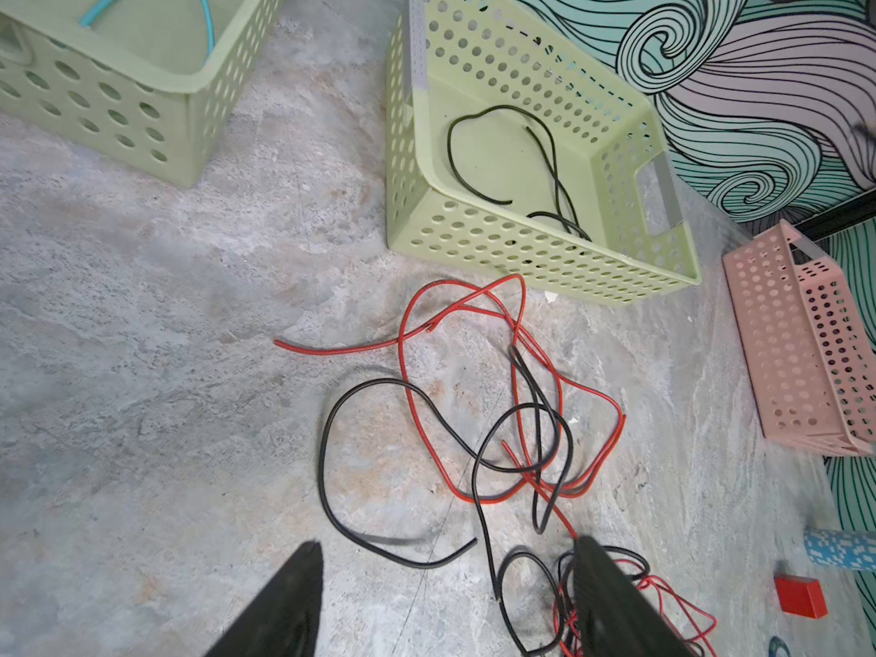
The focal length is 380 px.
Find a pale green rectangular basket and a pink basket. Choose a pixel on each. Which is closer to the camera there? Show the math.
Pale green rectangular basket: pixel (474, 53), depth ~ 34.6 cm
Pink basket: pixel (815, 375), depth ~ 45.3 cm
Depths: 34.6 < 45.3
Closer: pale green rectangular basket
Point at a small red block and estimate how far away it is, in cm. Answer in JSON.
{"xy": [800, 592], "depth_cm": 39.4}
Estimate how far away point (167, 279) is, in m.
0.205
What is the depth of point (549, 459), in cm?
29.4
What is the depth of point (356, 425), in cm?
23.4
